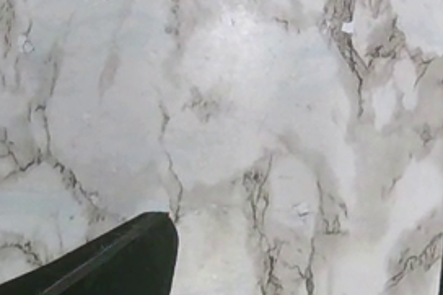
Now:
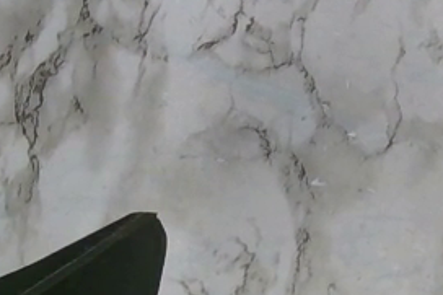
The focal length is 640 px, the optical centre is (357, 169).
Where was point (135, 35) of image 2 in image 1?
out of view
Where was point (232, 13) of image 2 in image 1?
out of view
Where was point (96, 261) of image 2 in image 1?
on the gripper
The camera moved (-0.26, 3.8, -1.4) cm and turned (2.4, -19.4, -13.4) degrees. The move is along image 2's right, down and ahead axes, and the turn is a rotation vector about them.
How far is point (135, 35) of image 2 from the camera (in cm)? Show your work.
In image 1: out of view, so can't triangulate
Depth by eye ≈ 28.7 cm
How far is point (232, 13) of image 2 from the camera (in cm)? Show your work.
In image 1: out of view, so can't triangulate
Depth by eye ≈ 29.3 cm
